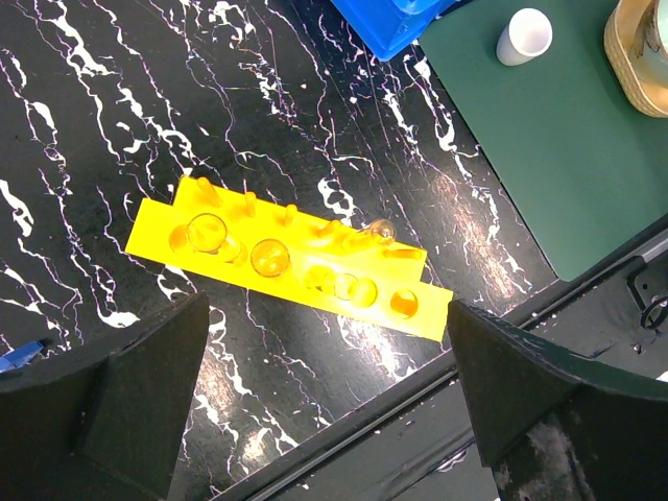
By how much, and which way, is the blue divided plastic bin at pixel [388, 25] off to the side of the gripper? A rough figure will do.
Right by 5 cm.
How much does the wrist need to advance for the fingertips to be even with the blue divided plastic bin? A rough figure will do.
29 cm.
